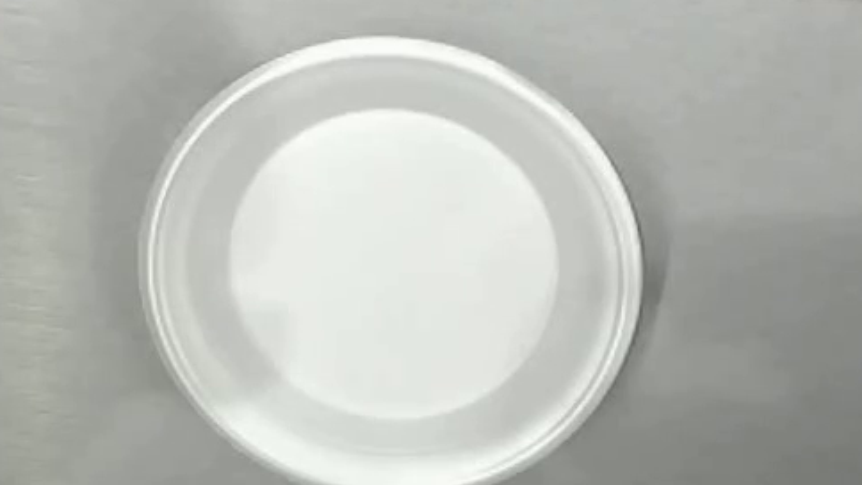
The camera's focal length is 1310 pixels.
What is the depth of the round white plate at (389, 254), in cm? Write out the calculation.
Physical size ≈ 22.7 cm
Edges: (187, 128), (592, 409)
Apparent size = √((592 - 187)² + (409 - 128)²) = 493 px
Distance from the camera = focal length × physical size / apparent size = 1310 × 22.7 / 493 = 60.3 cm
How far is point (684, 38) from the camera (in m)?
0.552
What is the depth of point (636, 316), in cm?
59.8
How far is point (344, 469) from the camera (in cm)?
64.2
